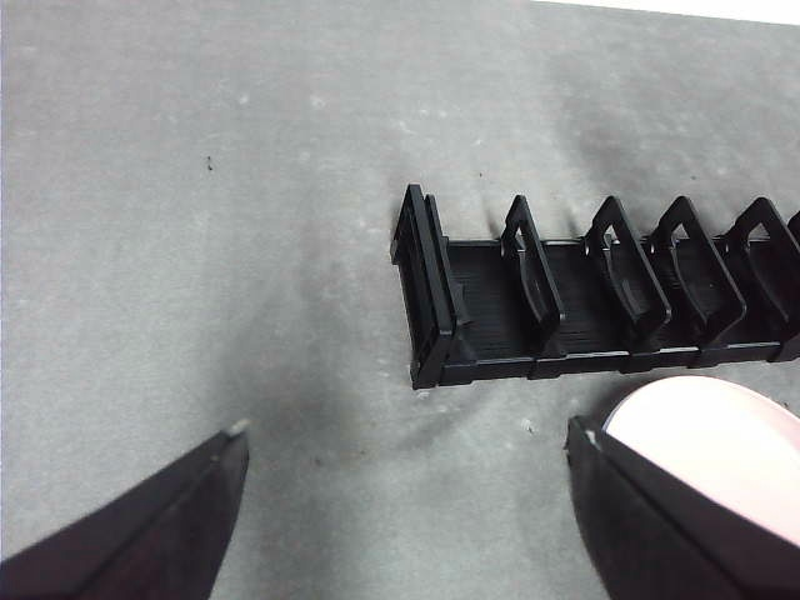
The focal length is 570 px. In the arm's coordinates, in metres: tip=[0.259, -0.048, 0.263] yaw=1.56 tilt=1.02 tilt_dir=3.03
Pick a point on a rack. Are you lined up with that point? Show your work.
Rack: at (575, 308)
Spot straight below the gripper: below the image
Error right in the image ~ 0.162 m
Error up in the image ~ 0.210 m
Image right, in the arm's axes = (cos(yaw), sin(yaw)) = (cos(1.56), sin(1.56)) = (0.011, 1.000)
Image up, in the arm's axes = (-sin(yaw), cos(yaw)) = (-1.000, 0.011)
Move = error right * image right + error up * image up = 0.162 * (0.011, 1.000) + 0.210 * (-1.000, 0.011) = (-0.208, 0.164) m
New position = tip + move = (0.259, -0.048) + (-0.208, 0.164) = (0.051, 0.116) m
Distance to move = sqrt((-0.208)**2 + 0.164**2) = 0.265 m
Lined up (within 0.02 m)? 0.265 >= 0.02, so no
